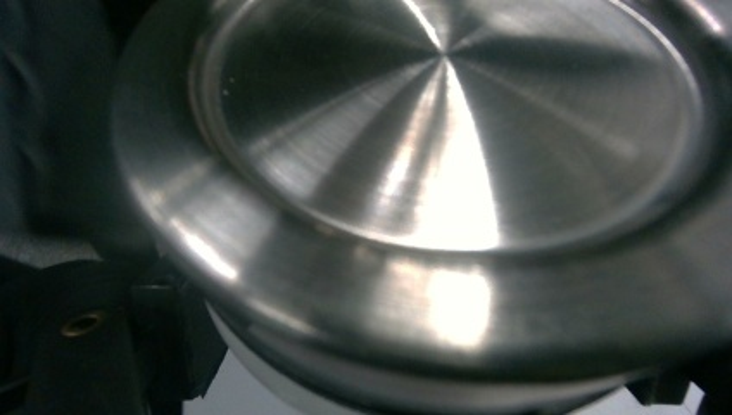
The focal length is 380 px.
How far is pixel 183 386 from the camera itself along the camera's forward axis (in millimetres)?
78

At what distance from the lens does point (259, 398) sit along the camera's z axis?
162mm

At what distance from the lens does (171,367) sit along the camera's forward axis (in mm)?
77
